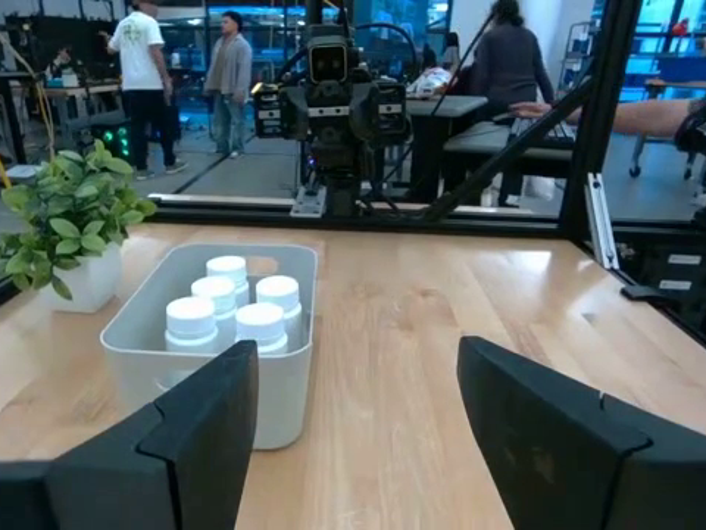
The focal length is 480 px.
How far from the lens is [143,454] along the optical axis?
0.185 ft

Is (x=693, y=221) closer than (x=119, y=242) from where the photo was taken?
No

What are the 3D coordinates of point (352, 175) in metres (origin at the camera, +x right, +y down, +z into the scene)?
(-0.003, -0.139, 0.750)

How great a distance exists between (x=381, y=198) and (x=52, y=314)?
0.51m

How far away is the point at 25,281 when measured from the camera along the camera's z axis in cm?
41.5

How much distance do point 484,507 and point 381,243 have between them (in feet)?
1.51

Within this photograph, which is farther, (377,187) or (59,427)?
(377,187)

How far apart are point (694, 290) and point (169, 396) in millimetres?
916

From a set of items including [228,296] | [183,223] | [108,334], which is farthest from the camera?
[183,223]

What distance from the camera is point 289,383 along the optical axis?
300 mm

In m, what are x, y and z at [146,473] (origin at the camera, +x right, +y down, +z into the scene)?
(-0.023, 0.023, 0.051)

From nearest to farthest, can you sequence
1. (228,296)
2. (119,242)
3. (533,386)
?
1. (533,386)
2. (228,296)
3. (119,242)

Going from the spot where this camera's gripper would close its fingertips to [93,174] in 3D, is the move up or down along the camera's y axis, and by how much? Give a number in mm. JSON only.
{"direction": "up", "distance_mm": 107}

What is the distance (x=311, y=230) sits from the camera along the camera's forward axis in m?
0.75

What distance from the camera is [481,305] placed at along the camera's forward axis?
21.59 inches

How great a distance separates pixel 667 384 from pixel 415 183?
925 millimetres

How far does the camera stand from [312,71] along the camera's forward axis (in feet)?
1.87

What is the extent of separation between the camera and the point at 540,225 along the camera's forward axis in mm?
778

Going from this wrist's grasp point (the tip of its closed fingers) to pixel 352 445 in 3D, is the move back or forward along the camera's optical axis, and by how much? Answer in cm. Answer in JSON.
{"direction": "forward", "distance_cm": 22.5}

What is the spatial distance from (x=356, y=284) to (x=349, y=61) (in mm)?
269

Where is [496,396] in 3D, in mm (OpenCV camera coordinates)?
(26, 24, 90)

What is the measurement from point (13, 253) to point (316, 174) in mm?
450

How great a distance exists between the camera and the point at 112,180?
17.35 inches

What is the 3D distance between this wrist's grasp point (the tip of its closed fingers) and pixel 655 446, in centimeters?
6.1

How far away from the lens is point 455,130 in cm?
131.9

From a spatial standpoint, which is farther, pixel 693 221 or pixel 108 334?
pixel 693 221

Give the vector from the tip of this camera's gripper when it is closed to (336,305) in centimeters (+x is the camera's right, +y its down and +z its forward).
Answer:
(-2.0, 2.5, 41.8)
